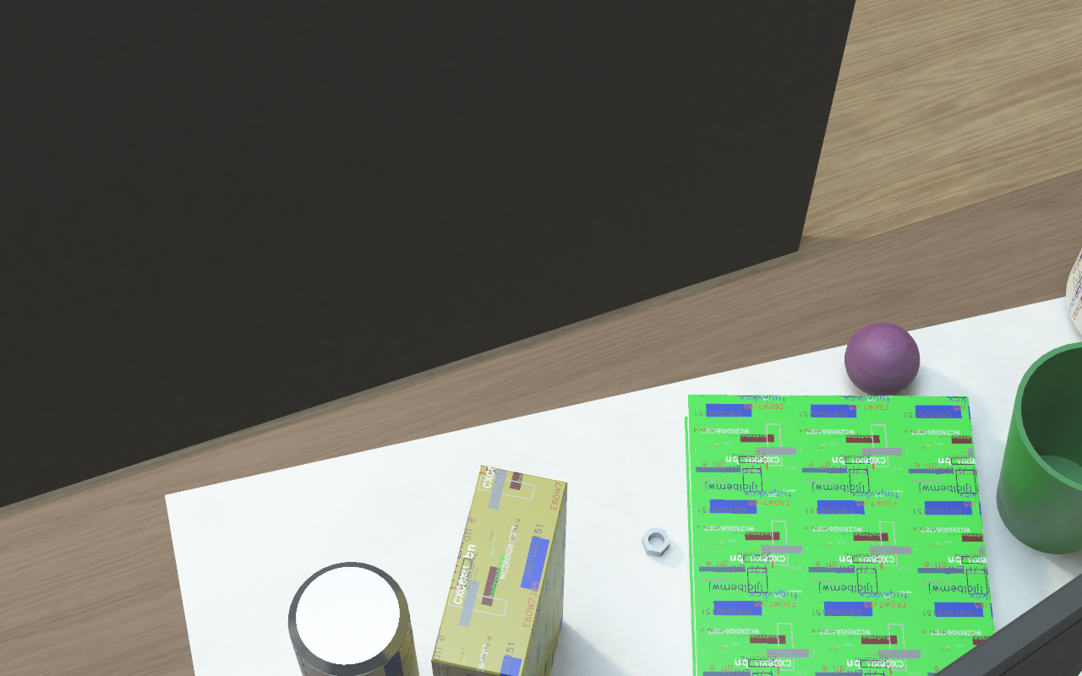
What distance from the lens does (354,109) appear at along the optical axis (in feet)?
4.68

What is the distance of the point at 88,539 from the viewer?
3.298ft

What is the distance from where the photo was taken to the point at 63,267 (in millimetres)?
1466

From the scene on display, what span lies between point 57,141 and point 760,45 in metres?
0.56

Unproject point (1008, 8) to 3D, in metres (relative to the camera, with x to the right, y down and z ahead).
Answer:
(0.489, -0.344, 2.023)

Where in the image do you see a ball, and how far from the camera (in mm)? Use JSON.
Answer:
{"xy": [882, 359], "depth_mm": 1012}

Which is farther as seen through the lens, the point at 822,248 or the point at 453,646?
the point at 822,248

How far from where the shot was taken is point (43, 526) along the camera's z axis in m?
1.01

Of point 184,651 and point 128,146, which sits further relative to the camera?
point 128,146

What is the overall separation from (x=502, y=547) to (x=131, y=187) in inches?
26.99

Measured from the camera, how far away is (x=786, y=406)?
101.1 cm

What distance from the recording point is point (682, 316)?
3.509 feet

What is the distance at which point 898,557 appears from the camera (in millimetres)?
970

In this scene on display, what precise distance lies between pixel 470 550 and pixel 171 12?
22.85 inches

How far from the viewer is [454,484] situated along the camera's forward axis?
101.8cm

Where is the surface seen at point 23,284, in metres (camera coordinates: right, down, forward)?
(-0.392, -0.041, 1.466)

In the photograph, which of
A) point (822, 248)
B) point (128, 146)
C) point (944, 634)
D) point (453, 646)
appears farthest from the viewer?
point (822, 248)

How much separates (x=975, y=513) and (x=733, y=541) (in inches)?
4.92
